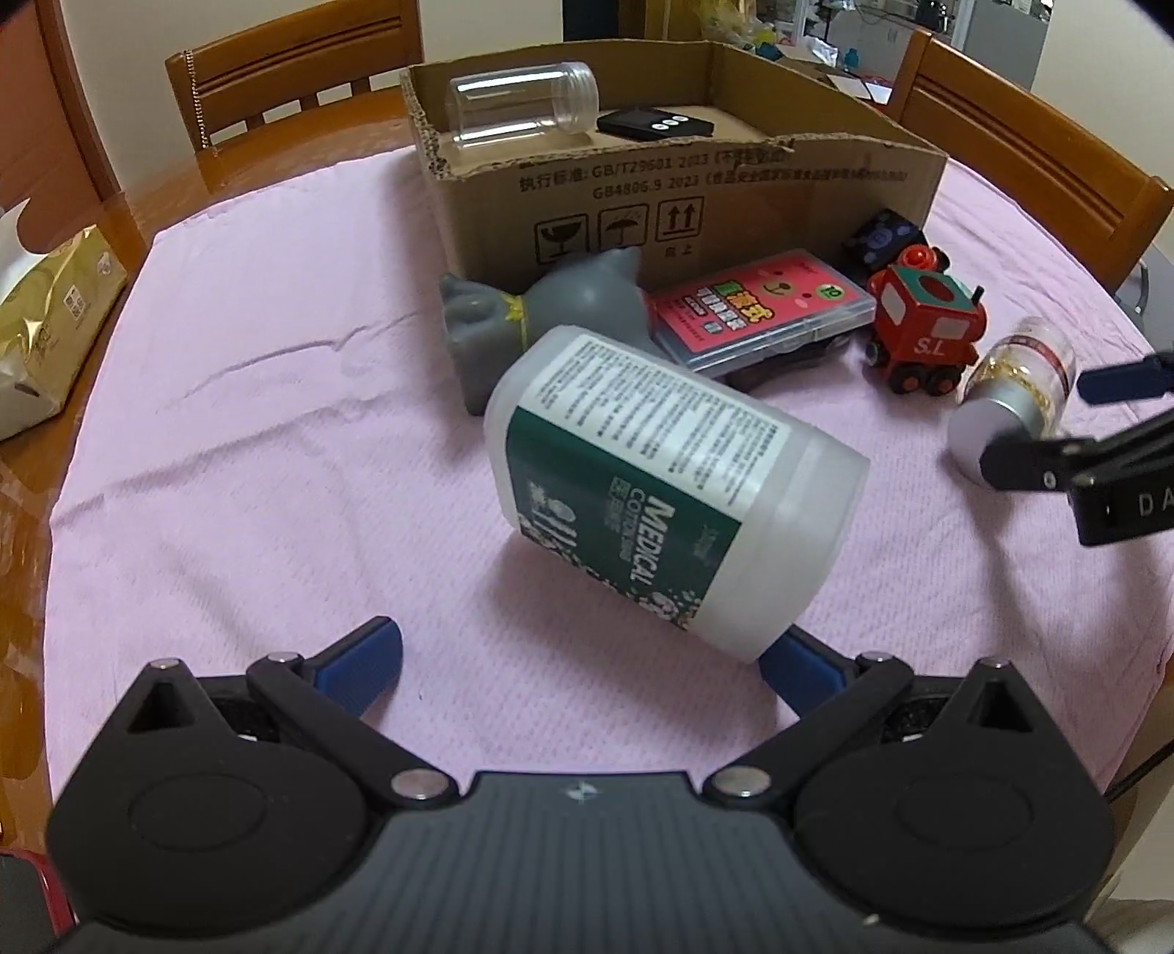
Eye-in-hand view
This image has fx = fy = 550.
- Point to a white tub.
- (661, 478)
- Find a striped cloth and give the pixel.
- Can't see any striped cloth
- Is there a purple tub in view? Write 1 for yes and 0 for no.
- 0
